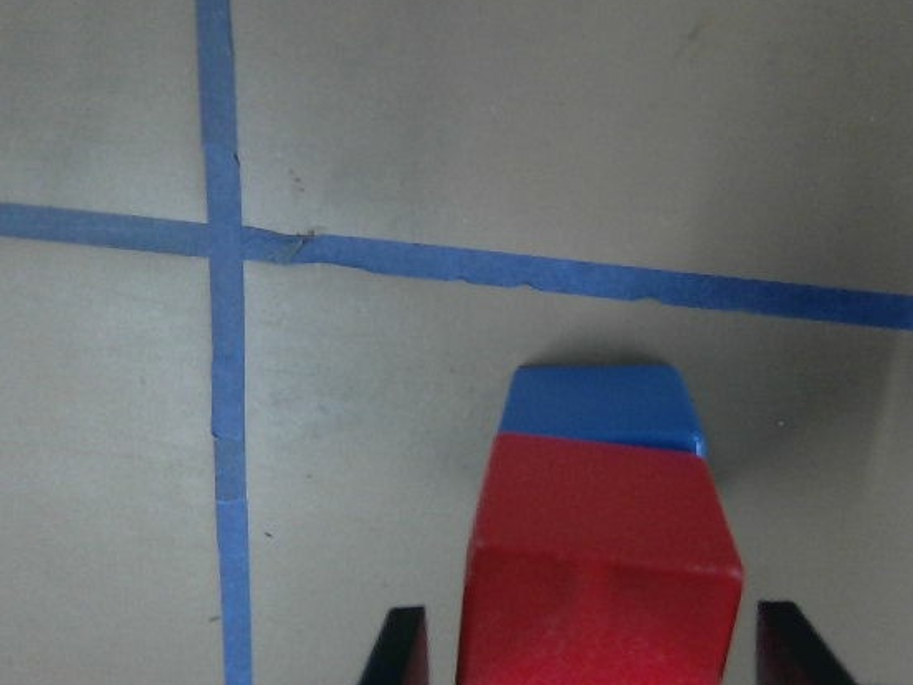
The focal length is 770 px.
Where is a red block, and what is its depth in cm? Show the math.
Position in the image: (604, 570)
Edges: (466, 593), (734, 621)
Size in the image = sqrt((734 - 466)^2 + (621 - 593)^2) = 269 px
Real size: about 4.8 cm
Distance = focal length * real size / size in the image = 770 * 4.8 / 269 = 13.7 cm
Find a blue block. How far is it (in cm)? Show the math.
Position in the image: (626, 404)
Edges: (510, 389), (695, 413)
Size in the image = sqrt((695 - 510)^2 + (413 - 389)^2) = 187 px
Real size: about 5.2 cm
Distance = focal length * real size / size in the image = 770 * 5.2 / 187 = 21.4 cm
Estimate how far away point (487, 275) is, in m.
0.219
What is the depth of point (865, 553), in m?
0.241
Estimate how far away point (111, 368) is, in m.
0.236
